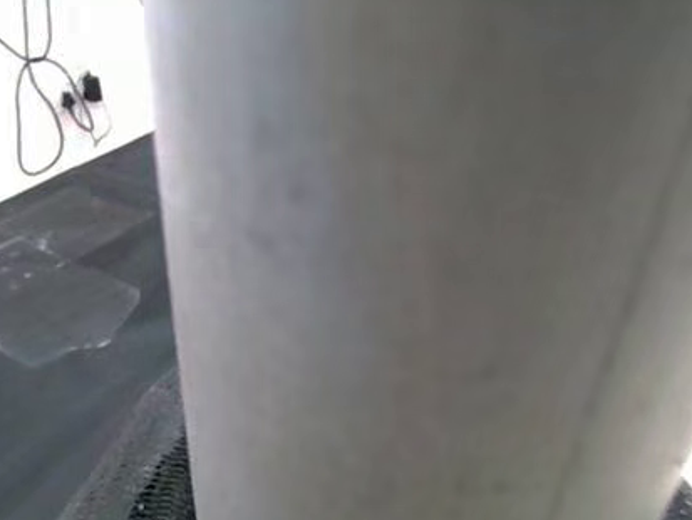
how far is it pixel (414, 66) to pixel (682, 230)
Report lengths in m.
Roughly 0.020 m.

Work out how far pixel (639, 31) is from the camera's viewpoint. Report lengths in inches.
I'd say 1.6 in.

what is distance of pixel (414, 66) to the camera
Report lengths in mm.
Somewhere near 39 mm.

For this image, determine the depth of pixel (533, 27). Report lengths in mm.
39 mm, roughly.

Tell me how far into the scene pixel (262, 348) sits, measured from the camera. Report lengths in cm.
Roughly 4.9 cm.

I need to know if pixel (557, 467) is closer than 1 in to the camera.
no

